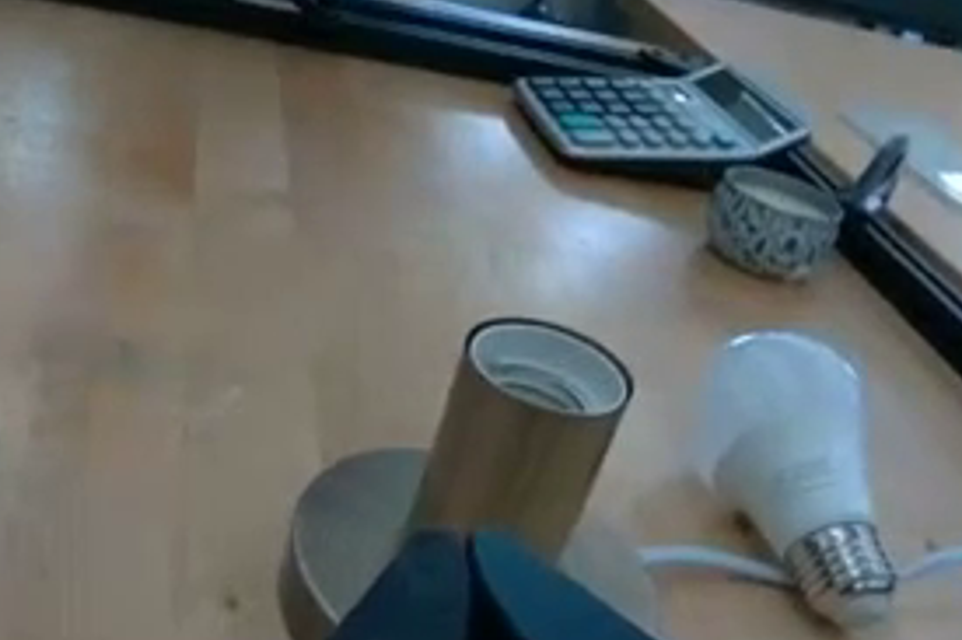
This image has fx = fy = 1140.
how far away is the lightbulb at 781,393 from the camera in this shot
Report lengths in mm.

351 mm

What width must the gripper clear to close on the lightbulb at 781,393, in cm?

4.2 cm

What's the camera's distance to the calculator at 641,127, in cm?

64.4 cm

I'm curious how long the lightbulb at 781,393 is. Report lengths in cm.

8.9 cm

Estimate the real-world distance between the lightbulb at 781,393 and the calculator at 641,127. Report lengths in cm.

32.9 cm

